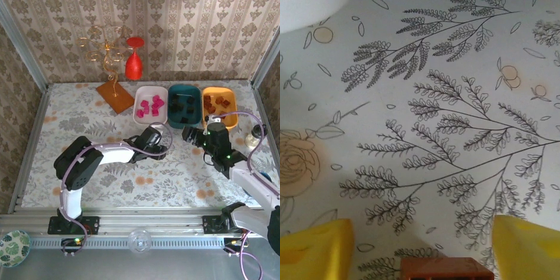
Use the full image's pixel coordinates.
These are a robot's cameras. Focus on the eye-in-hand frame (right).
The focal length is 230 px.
Need to align with the brownish-orange lego at pixel <446, 271>: what's my horizontal and vertical correction? Answer in m.

right: 0.008 m, down: 0.005 m

Let me know the depth of the brownish-orange lego at pixel <446, 271>.
Options: 0.082 m | 0.158 m

0.082 m

